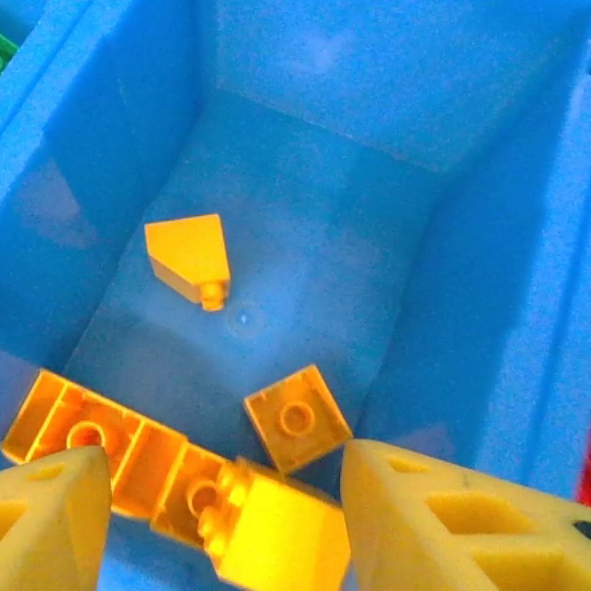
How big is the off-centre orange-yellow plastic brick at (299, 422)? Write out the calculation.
Actual size ≈ 3.2 cm
Opposite edges: (279, 382), (317, 458)
Size in the image = √((317 − 279)² + (458 − 382)²) = 85 px
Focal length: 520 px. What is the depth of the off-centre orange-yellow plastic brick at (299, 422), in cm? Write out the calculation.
Depth = focal length × actual size / size in the image = 520 × 3.2 / 85 = 19.6 cm
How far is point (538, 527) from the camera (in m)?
0.062
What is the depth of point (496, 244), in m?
0.157
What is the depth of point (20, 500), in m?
0.070
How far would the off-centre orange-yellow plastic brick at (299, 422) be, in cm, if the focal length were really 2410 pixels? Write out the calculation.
Depth = focal length × actual size / size in the image = 2410 × 3.2 / 85 = 90.7 cm
